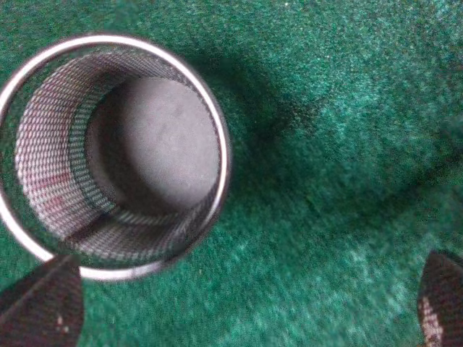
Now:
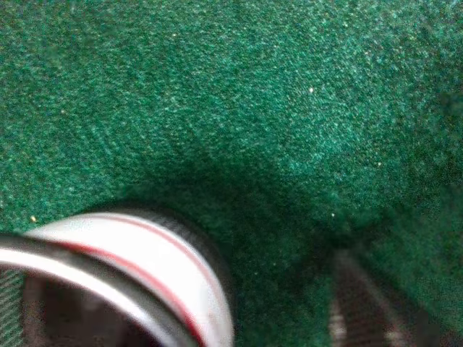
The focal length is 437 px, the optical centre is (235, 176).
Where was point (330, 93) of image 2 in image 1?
[299, 7]
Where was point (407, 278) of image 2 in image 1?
[341, 134]
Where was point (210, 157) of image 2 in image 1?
[216, 47]
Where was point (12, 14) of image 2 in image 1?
out of view
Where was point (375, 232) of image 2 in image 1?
[322, 103]
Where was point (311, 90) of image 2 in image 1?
[286, 4]
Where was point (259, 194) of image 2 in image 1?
[248, 74]
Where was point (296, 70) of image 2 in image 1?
out of view
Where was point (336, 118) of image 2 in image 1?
[301, 24]
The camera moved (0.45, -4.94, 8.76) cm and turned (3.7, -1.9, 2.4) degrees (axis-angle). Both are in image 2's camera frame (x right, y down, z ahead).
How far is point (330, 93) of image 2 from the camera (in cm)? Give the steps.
Match in image 1: (299, 7)
Lens distortion: small
With the camera's turn undone = (299, 7) rotated by (-3.7, 1.9, -2.4) degrees = (306, 35)
Disparity in y = 35 - 93 = -58 px
Pixels from centre = 35 - 176 = -141 px
Depth = (focal length * move down - pixels from centre * move ahead) / disparity = (437 * (-4.94) - (-141) * 8.76) / (-58) = (-2158.78 - (-1235.16)) / (-58) = -923.62 / (-58) = 15.9 cm
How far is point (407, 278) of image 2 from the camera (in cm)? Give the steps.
Match in image 1: (341, 134)
Lens distortion: small
With the camera's turn undone = (341, 134) rotated by (-3.7, 1.9, -2.4) degrees = (355, 157)
Disparity in y = 157 - 278 = -121 px
Pixels from centre = 157 - 176 = -19 px
Depth = (focal length * move down - pixels from centre * move ahead) / disparity = (437 * (-4.94) - (-19) * 8.76) / (-121) = (-2158.78 - (-166.44)) / (-121) = -1992.34 / (-121) = 16.5 cm
